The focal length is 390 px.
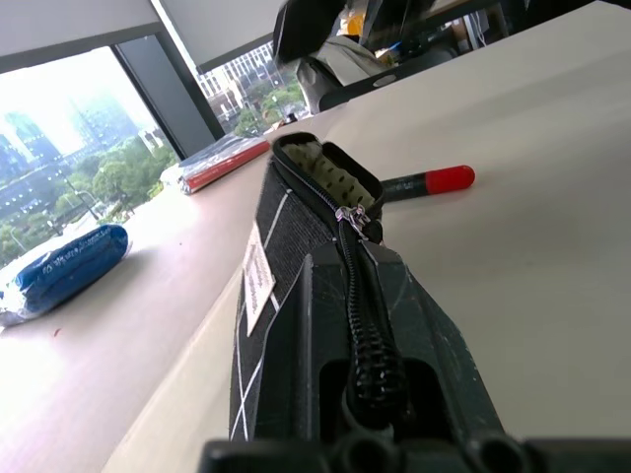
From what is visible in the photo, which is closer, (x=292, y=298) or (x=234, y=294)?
(x=292, y=298)

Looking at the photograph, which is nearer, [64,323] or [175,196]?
[64,323]

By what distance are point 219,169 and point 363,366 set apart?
0.659 m

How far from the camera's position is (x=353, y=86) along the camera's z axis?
0.814 m

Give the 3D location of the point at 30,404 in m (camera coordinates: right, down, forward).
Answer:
(-0.220, 0.128, 0.302)

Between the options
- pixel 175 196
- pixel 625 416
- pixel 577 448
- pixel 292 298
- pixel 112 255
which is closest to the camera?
pixel 577 448

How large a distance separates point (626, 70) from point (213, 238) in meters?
0.414

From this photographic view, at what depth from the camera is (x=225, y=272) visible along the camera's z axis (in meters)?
0.347

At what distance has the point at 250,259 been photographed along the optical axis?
178mm

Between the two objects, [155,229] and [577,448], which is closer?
[577,448]

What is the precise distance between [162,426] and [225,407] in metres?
0.040

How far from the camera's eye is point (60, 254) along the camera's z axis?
0.471 metres

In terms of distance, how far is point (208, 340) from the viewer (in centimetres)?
26.5

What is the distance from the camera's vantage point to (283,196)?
0.159 metres

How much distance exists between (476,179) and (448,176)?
0.021 meters

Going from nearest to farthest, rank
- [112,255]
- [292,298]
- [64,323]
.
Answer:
[292,298] → [64,323] → [112,255]

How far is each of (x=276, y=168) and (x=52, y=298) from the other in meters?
0.433

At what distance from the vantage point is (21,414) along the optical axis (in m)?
0.296

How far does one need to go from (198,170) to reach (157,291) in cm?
34.8

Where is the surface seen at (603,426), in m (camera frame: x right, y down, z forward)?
(0.097, 0.062, 0.128)

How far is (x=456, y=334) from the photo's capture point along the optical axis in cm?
6.7

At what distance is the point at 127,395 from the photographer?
0.252 metres

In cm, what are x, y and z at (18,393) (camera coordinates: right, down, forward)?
(-25.0, 13.0, 32.9)
